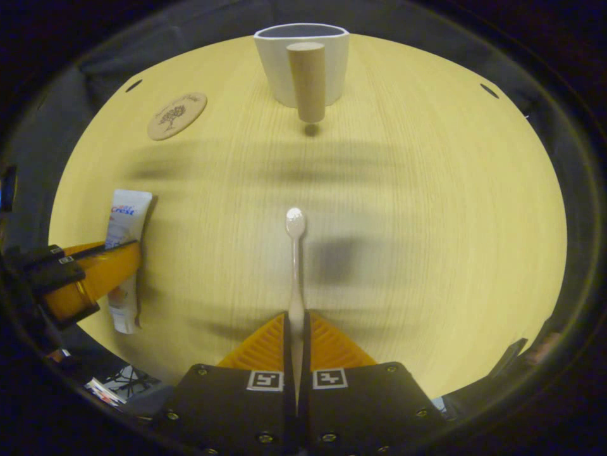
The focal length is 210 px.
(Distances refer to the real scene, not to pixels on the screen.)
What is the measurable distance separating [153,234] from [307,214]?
0.154 m

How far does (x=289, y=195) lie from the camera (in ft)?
0.522

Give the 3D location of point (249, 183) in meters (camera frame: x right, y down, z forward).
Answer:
(-0.045, -0.042, 0.163)

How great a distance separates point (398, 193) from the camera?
0.153 m

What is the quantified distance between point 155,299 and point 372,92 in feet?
1.131

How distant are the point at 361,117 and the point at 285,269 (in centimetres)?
17.5

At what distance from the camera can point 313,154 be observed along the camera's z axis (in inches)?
6.43

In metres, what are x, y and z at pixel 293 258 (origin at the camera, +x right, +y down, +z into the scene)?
(-0.007, 0.025, 0.149)

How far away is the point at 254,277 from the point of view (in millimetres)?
151

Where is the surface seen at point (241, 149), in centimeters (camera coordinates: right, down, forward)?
(-5.6, -8.2, 16.9)

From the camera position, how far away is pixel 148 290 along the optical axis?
0.504 feet

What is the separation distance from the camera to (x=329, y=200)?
156 mm

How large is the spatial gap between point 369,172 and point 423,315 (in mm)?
145

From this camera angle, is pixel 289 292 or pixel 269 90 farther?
pixel 269 90

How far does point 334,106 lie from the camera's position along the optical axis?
17.2 cm

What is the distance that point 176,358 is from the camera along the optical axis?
14.1 centimetres

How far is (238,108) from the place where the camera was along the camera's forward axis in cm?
17.8

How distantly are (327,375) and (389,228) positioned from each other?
12.5 cm

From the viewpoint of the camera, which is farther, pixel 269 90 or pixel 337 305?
pixel 269 90

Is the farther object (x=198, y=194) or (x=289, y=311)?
(x=198, y=194)

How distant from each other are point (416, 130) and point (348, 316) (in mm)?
209
